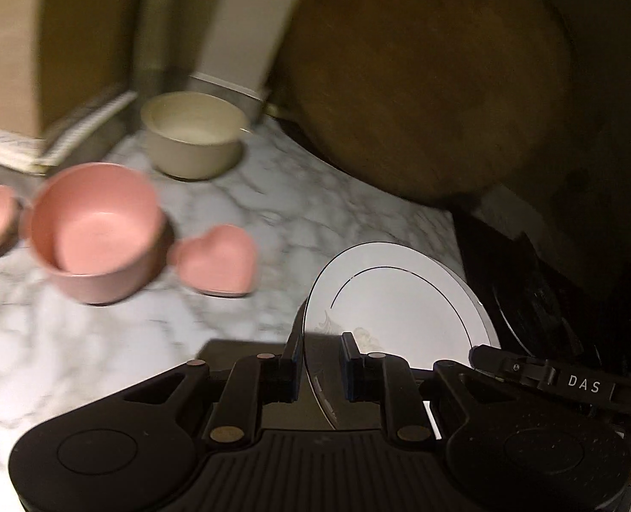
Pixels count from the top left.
By what amount is the marble counter located at (282,202) deeper than the surface at (75,120)? In centimetres, please. Round it.
Answer: about 14 cm
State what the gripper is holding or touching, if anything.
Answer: The gripper appears to be holding a white plate with a dark rim.
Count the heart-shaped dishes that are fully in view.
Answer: One
What distance is the surface at (246,341) from the camera at? In centimetres, please. Round it.
Answer: about 25 cm
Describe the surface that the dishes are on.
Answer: The dishes are on a white countertop with grey marble-like veining.
Given 38 cm, is the pink bowl located at (99,232) nearer the camera than that? Reply YES or NO.
Answer: YES
